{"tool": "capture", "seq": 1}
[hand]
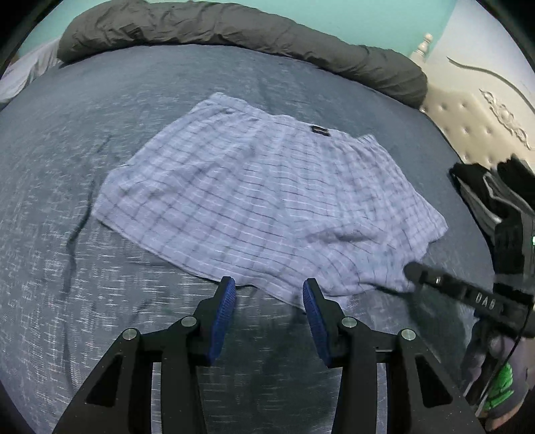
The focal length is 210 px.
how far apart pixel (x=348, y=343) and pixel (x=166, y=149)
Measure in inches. 8.9 inches.
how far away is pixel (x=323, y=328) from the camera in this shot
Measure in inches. 3.0 inches.
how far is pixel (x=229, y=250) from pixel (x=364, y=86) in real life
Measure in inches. 37.6 inches.
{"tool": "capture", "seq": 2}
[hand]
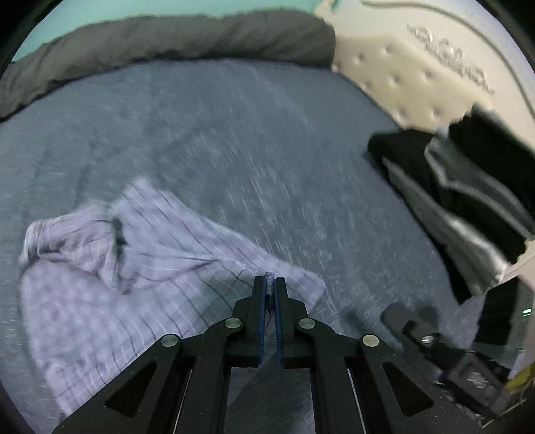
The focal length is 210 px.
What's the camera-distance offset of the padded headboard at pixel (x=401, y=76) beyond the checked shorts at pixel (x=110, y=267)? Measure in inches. 13.2 inches.
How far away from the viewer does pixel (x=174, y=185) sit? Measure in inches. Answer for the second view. 8.5 inches.
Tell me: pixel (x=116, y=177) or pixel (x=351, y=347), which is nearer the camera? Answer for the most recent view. Pixel (x=351, y=347).
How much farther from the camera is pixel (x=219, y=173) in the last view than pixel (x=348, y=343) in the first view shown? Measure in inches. 7.1 inches.
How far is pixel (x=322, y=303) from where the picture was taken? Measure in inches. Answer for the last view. 7.7 inches.
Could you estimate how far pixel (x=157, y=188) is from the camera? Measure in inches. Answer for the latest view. 8.2 inches.
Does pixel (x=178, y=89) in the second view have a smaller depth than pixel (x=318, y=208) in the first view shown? No.
